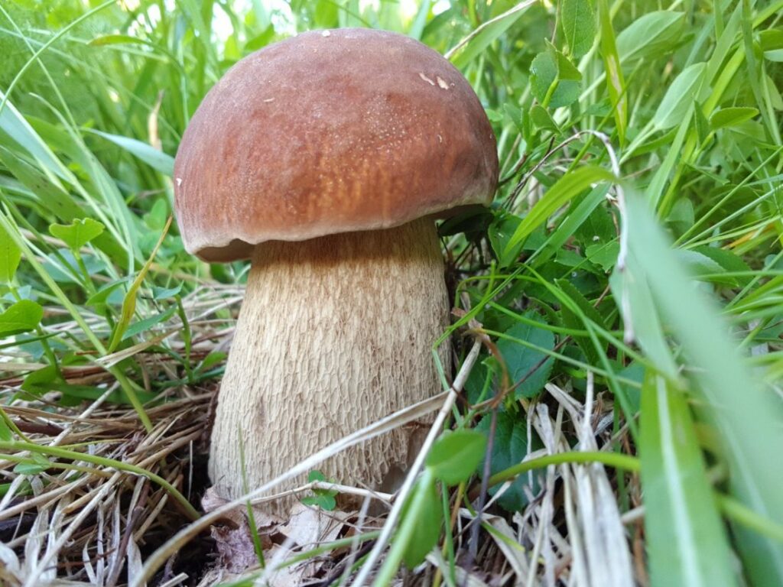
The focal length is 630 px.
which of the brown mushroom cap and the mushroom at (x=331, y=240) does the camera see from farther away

the mushroom

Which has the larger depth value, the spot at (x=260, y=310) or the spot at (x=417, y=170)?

the spot at (x=260, y=310)

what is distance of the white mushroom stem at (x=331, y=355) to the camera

18.2 cm

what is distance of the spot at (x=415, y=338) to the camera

18.9 cm

